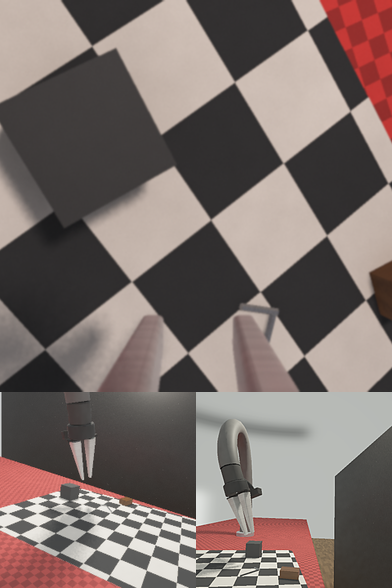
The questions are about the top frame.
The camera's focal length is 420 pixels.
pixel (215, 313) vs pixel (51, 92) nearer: pixel (51, 92)
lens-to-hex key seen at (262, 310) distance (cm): 21
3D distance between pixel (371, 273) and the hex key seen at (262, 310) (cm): 7
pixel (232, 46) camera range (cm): 20
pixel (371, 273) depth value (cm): 23
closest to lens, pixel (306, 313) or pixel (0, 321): pixel (0, 321)
